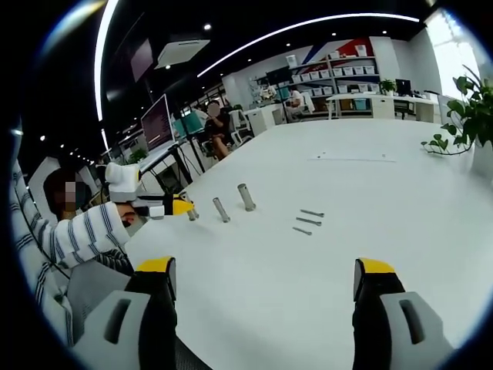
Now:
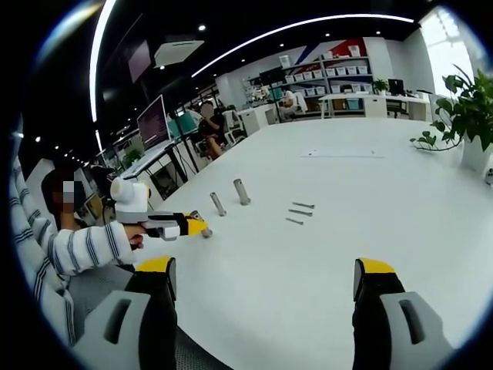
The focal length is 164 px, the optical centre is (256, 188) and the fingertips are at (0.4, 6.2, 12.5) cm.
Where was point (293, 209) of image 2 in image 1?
[301, 218]
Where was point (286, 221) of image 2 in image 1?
[293, 231]
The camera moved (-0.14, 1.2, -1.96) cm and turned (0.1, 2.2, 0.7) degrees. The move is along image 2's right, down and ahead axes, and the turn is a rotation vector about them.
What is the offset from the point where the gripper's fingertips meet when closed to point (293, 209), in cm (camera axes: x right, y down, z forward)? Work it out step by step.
In image 1: (301, 218)
Lens distortion: small
Corrected for the turn = (301, 218) rotated by (-0.1, -2.2, -0.7) degrees = (295, 217)
Shift in y = 217 - 209 = 8 px, too small to triangulate
Estimated depth ≈ 33.4 cm
Right of the camera = (x - centre x) · depth / focal length = (293 - 256) · 33.4 / 164 = 7.5 cm
Down from the camera = (y - centre y) · depth / focal length = (209 - 188) · 33.4 / 164 = 4.3 cm
From the fingertips = (right, down, depth) - fingertips = (7.5, 4.3, 33.4) - (0.4, 6.2, 12.5) = (7.1, -1.9, 20.9) cm
Between the fingers? no
